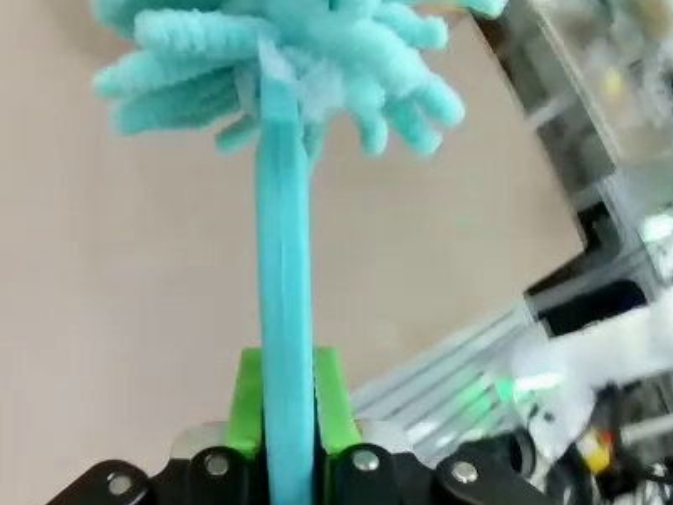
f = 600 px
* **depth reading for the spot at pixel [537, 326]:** 120.4 cm
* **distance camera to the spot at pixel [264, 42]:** 10.5 cm
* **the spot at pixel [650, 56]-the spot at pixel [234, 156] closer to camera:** the spot at pixel [234, 156]
